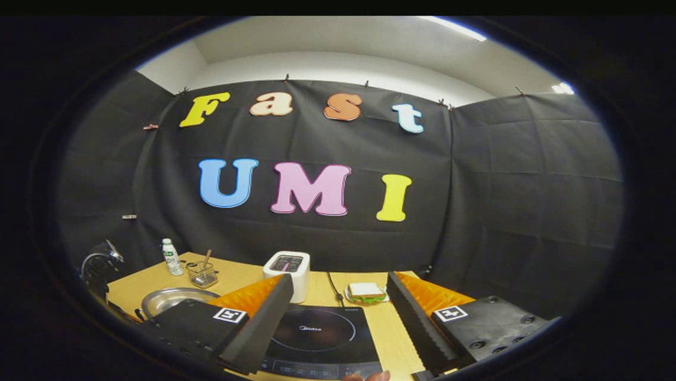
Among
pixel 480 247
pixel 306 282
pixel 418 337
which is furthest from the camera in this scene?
pixel 480 247

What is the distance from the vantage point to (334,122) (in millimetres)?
886

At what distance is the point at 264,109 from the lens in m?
0.87

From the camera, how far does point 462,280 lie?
0.69m

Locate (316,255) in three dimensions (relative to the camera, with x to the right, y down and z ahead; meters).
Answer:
(-0.110, 0.361, 0.847)

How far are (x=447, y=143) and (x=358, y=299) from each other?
1.06m

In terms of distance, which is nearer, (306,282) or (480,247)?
(306,282)

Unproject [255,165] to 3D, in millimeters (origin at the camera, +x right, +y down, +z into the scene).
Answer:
(-425, -156, 858)

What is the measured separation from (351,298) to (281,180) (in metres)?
0.66

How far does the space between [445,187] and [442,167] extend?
13.6 centimetres

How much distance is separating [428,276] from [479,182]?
0.71 meters

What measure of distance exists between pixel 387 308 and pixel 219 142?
3.895ft

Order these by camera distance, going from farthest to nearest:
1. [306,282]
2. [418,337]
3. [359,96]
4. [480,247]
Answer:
1. [359,96]
2. [480,247]
3. [306,282]
4. [418,337]

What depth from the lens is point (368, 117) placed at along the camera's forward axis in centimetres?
89.8

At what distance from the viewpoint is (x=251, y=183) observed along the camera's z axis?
85.1 centimetres

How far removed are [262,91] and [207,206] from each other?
85.4 centimetres

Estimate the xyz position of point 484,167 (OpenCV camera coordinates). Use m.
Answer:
(0.789, -0.181, 0.715)

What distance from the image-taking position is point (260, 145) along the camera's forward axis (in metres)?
0.86

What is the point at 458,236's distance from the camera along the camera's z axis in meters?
0.80

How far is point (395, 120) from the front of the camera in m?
0.91

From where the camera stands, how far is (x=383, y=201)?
2.886 ft

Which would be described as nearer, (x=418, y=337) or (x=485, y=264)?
(x=418, y=337)

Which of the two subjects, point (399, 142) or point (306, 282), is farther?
point (399, 142)
